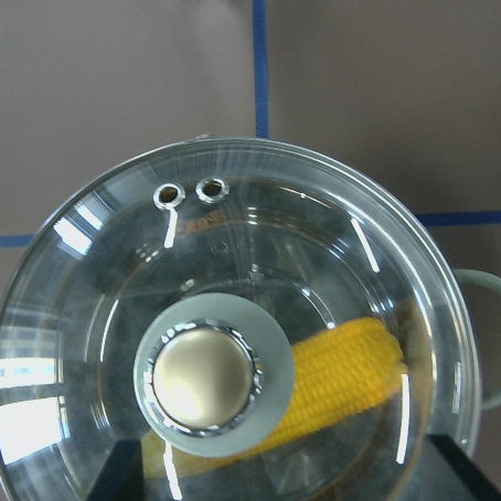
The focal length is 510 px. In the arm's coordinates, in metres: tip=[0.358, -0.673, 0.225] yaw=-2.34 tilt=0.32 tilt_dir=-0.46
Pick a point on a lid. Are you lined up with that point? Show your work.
Lid: pixel (232, 306)
Where the gripper would land: (287, 417)
Gap right in the picture ≈ -0.020 m
Gap up in the picture ≈ 0.052 m
Picture right, in the arm's axes = (cos(yaw), sin(yaw)) = (cos(-2.34), sin(-2.34)) = (-0.696, -0.718)
Picture up, in the arm's axes = (-sin(yaw), cos(yaw)) = (0.718, -0.696)
Move = gap right × picture right + gap up × picture up = -0.020 × (-0.696, -0.718) + 0.052 × (0.718, -0.696) = (0.051, -0.022) m
New position = tip + move = (0.358, -0.673) + (0.051, -0.022) = (0.409, -0.695) m
Length of the move = √(0.051² + (-0.022)²) = 0.056 m
Lined up (within 0.02 m)? 0.056 ≥ 0.02, so no
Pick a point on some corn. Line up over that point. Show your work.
Corn: pixel (350, 366)
Where the gripper would land: (287, 417)
Gap right in the picture ≈ 0.037 m
Gap up in the picture ≈ 0.027 m
Picture right, in the arm's axes = (cos(yaw), sin(yaw)) = (cos(-2.34), sin(-2.34)) = (-0.696, -0.718)
Picture up, in the arm's axes = (-sin(yaw), cos(yaw)) = (0.718, -0.696)
Move = gap right × picture right + gap up × picture up = 0.037 × (-0.696, -0.718) + 0.027 × (0.718, -0.696) = (-0.006, -0.045) m
New position = tip + move = (0.358, -0.673) + (-0.006, -0.045) = (0.352, -0.718) m
Length of the move = √((-0.006)² + (-0.045)²) = 0.045 m
Lined up before the move (within 0.02 m)? 0.045 ≥ 0.02, so no
